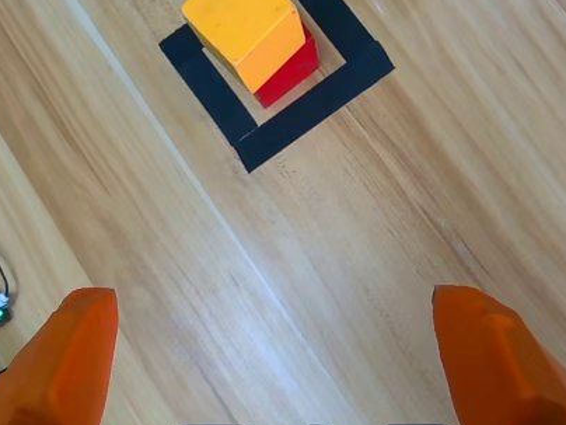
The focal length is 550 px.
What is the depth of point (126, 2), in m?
0.344
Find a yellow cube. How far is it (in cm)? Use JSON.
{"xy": [241, 14], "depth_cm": 24.6}
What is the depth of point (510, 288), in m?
0.294
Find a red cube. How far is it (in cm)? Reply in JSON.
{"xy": [303, 63], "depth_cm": 30.0}
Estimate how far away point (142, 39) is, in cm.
34.1
